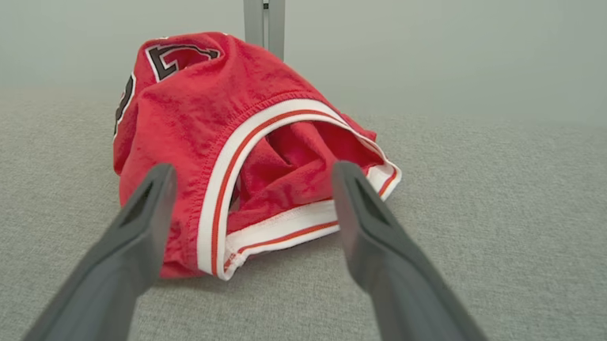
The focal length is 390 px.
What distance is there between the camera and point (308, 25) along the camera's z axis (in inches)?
28.85

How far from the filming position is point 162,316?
0.223m

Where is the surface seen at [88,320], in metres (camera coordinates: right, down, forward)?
(-0.035, 0.025, 0.061)

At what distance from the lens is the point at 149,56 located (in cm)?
26.4

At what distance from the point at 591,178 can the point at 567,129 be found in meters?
0.111

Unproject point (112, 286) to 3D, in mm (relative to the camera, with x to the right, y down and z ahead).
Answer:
(-35, 21, 68)

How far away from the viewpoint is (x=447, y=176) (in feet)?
1.161

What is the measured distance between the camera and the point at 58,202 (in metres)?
0.293

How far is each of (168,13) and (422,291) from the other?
0.800 metres

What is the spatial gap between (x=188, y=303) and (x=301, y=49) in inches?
24.40

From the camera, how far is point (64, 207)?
0.288m

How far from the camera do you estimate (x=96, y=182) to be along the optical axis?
0.315 m

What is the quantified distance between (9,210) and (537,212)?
409mm

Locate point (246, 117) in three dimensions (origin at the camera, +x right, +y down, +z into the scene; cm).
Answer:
(-3.7, -3.5, 25.5)

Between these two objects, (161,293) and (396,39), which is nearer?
(161,293)

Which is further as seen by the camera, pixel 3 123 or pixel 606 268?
pixel 3 123

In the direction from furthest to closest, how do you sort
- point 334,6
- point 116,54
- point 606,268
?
point 116,54
point 334,6
point 606,268

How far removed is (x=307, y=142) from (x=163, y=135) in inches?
3.60

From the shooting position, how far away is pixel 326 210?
0.827 feet

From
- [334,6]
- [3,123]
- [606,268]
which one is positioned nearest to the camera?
[606,268]

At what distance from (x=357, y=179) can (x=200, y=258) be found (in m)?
0.147

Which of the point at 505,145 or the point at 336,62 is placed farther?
the point at 336,62

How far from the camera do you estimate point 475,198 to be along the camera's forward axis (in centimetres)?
33.1
